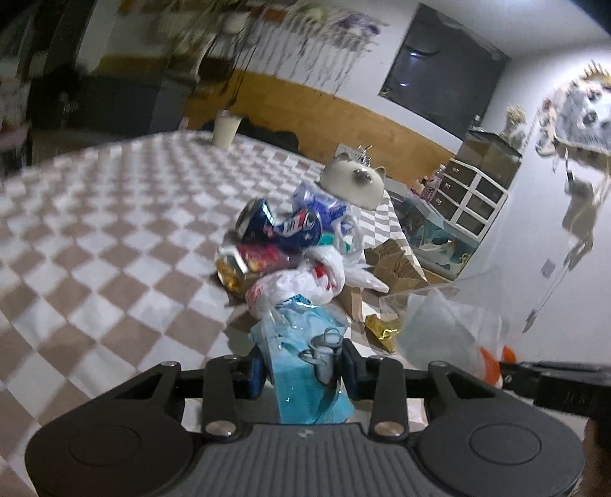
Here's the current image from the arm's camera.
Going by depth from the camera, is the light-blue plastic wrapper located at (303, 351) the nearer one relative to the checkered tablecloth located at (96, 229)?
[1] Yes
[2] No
1
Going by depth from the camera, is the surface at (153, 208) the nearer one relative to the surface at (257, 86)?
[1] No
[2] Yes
2
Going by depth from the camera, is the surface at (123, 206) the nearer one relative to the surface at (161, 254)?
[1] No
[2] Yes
1
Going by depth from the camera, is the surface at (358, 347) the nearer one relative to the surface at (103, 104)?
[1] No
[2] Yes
2
